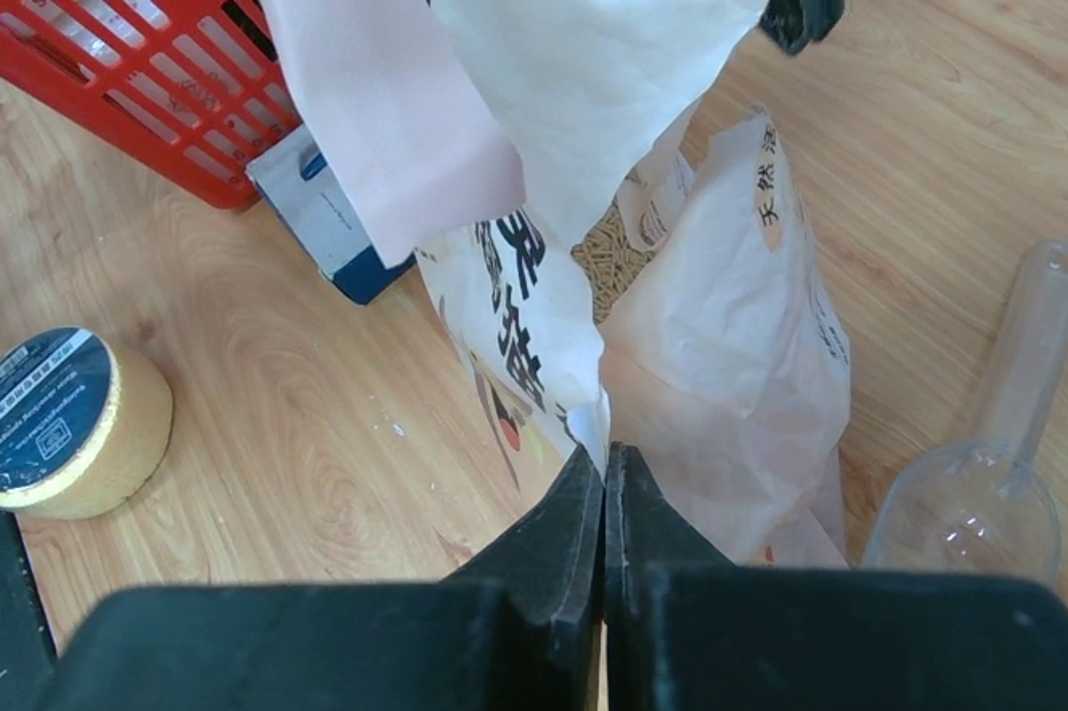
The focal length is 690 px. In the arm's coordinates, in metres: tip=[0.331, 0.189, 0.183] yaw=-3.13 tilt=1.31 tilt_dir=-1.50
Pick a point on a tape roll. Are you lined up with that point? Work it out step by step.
Tape roll: pixel (58, 422)
Spot straight below the gripper: (668, 579)
Gap right in the image ≈ -0.319 m
Gap up in the image ≈ 0.083 m
Image right, in the arm's axes = (cos(yaw), sin(yaw)) = (cos(-3.13), sin(-3.13)) = (-1.000, -0.012)
Image up, in the arm's axes = (-sin(yaw), cos(yaw)) = (0.012, -1.000)
Move = gap right × image right + gap up × image up = -0.319 × (-1.000, -0.012) + 0.083 × (0.012, -1.000) = (0.320, -0.079) m
Target = tip + move = (0.331, 0.189) + (0.320, -0.079) = (0.651, 0.110) m
Length of the move = √(0.320² + (-0.079)²) = 0.330 m
Lined up (within 0.02 m)? 0.330 ≥ 0.02, so no
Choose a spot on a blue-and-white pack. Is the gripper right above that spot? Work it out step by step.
Blue-and-white pack: pixel (317, 209)
Spot straight below the gripper: (668, 579)
Gap right in the image ≈ -0.185 m
Gap up in the image ≈ 0.199 m
Image right, in the arm's axes = (cos(yaw), sin(yaw)) = (cos(-3.13), sin(-3.13)) = (-1.000, -0.012)
Image up, in the arm's axes = (-sin(yaw), cos(yaw)) = (0.012, -1.000)
Move = gap right × image right + gap up × image up = -0.185 × (-1.000, -0.012) + 0.199 × (0.012, -1.000) = (0.187, -0.197) m
Target = tip + move = (0.331, 0.189) + (0.187, -0.197) = (0.518, -0.008) m
Length of the move = √(0.187² + (-0.197)²) = 0.272 m
Lined up (within 0.02 m)? 0.272 ≥ 0.02, so no
